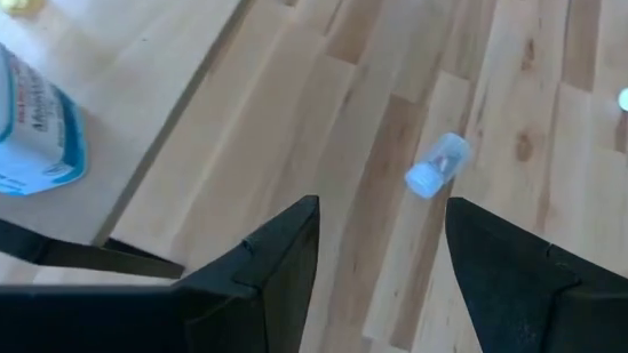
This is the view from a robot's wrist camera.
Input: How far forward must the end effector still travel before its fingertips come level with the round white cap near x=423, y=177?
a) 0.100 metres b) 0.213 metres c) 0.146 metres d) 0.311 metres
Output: b
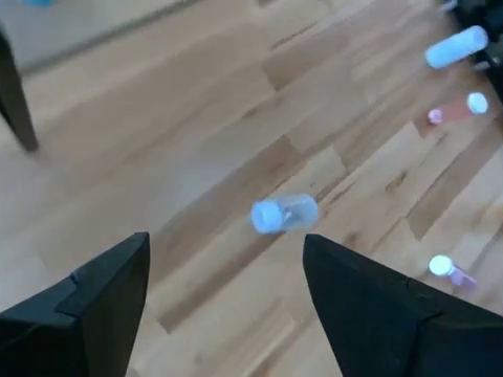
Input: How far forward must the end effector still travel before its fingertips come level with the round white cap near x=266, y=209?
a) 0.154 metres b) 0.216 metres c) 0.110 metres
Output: b
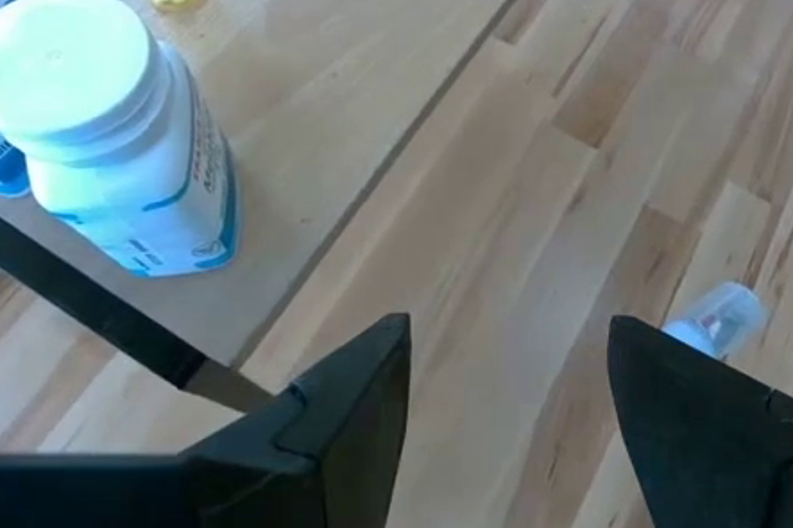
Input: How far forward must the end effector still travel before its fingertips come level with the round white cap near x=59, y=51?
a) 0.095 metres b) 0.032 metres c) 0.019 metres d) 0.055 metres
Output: b
